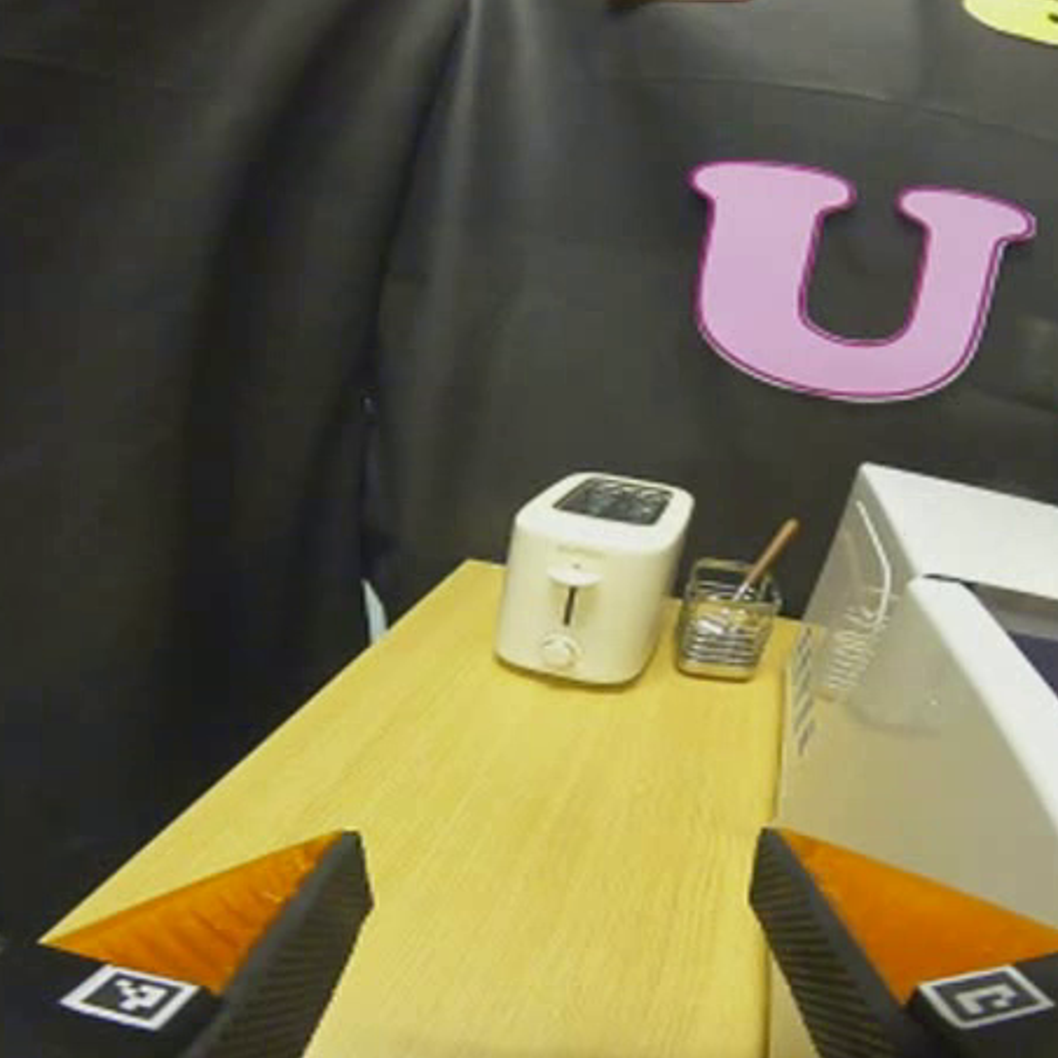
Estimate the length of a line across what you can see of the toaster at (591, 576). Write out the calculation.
Actual size ~ 12.4 cm
Edge pixels: (506, 557), (668, 593)
Size in pixels = sqrt((668 - 506)**2 + (593 - 557)**2) = 166 px
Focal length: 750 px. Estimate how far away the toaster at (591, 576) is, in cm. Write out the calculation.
Depth = focal length * actual size / size in pixels = 750 * 12.4 / 166 = 56.0 cm
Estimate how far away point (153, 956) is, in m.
0.08
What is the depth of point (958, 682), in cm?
23.6
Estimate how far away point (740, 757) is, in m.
0.51
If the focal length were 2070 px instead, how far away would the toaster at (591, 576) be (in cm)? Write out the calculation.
Depth = focal length * actual size / size in pixels = 2070 * 12.4 / 166 = 154.6 cm
